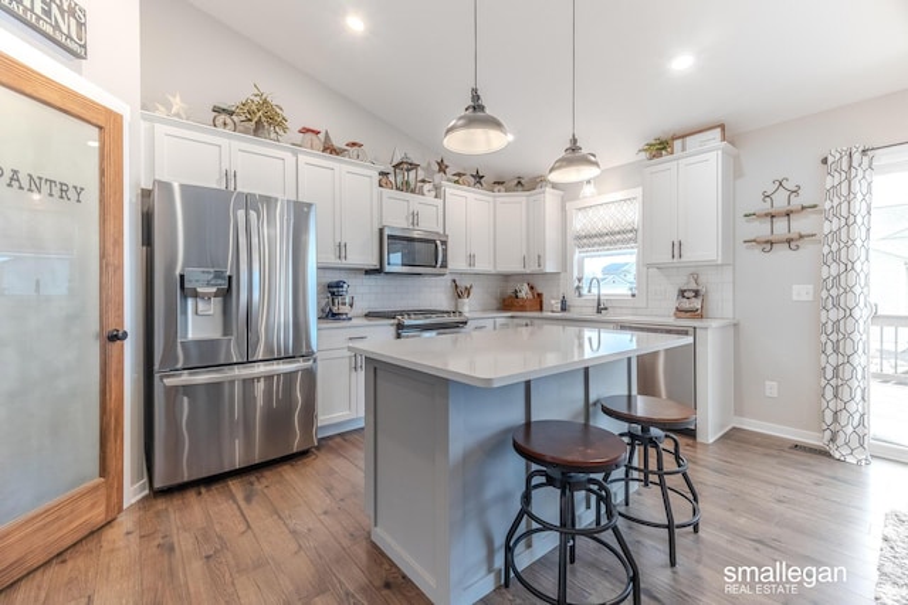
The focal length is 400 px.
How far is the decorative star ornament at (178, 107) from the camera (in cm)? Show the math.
Endpoints: (179, 92), (179, 118)
True size ~ 18.4 cm
Size in the image = 118 - 92 = 26 px
Depth = focal length * true size / size in the image = 400 * 18.4 / 26 = 283.1 cm
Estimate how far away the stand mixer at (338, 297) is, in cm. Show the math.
Endpoints: (340, 279), (340, 319)
True size ~ 36.3 cm
Size in the image = 319 - 279 = 40 px
Depth = focal length * true size / size in the image = 400 * 36.3 / 40 = 363.0 cm
